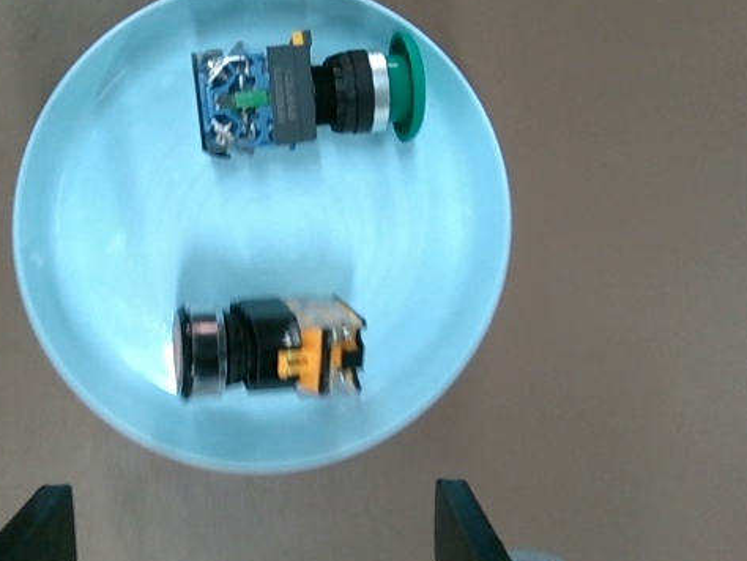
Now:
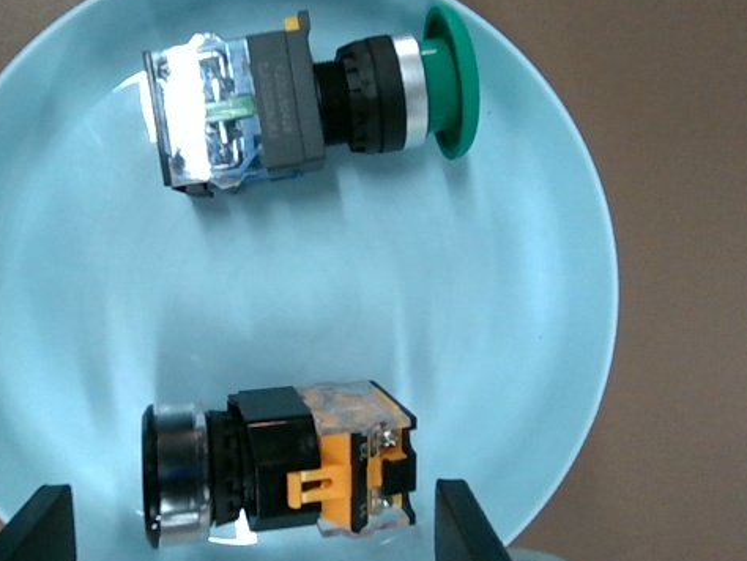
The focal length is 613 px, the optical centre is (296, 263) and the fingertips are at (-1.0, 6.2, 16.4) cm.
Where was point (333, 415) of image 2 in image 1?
[309, 317]
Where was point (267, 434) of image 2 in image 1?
[265, 327]
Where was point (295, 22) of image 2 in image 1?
[300, 38]
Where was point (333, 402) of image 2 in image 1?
[308, 309]
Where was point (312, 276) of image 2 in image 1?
[296, 219]
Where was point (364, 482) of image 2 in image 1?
[329, 362]
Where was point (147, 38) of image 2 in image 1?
[184, 32]
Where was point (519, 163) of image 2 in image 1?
[450, 146]
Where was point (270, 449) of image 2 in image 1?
[268, 337]
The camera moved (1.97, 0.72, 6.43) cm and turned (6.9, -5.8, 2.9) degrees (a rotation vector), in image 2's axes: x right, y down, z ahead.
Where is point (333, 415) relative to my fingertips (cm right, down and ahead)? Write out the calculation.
Match in image 1: (309, 317)
Lens distortion: small
With the camera's turn undone = (309, 317) rotated by (-6.9, 5.8, -2.9) degrees = (377, 391)
Disparity in x = 377 - 333 = 44 px
Pixels from centre = 377 - 296 = 81 px
Depth = (focal length * move right - pixels from centre * move ahead) / disparity = (613 * 1.97 - 81 * 6.43) / 44 = (1207.61 - 520.83) / 44 = 686.78 / 44 = 15.6 cm
Right of the camera = (x - centre x) * depth / focal length = (333 - 296) * 15.6 / 613 = 0.9 cm
Down from the camera = (y - centre y) * depth / focal length = (415 - 263) * 15.6 / 613 = 3.9 cm
Offset = (right, down, depth) - fingertips = (0.9, 3.9, 15.6) - (-1.0, 6.2, 16.4) = (1.9, -2.3, -0.8) cm
Between the fingers? no
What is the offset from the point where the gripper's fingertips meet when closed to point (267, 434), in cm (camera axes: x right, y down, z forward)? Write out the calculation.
Match in image 1: (265, 327)
Lens distortion: small
With the camera's turn undone = (265, 327) rotated by (-6.9, 5.8, -2.9) degrees = (332, 403)
Disparity in x = 332 - 267 = 65 px
Pixels from centre = 332 - 296 = 36 px
Depth = (focal length * move right - pixels from centre * move ahead) / disparity = (613 * 1.97 - 36 * 6.43) / 65 = (1207.61 - 231.48) / 65 = 976.13 / 65 = 15.0 cm
Right of the camera = (x - centre x) * depth / focal length = (267 - 296) * 15.0 / 613 = -0.7 cm
Down from the camera = (y - centre y) * depth / focal length = (434 - 263) * 15.0 / 613 = 4.2 cm
Offset = (right, down, depth) - fingertips = (-0.7, 4.2, 15.0) - (-1.0, 6.2, 16.4) = (0.3, -2.0, -1.4) cm
Between the fingers? no
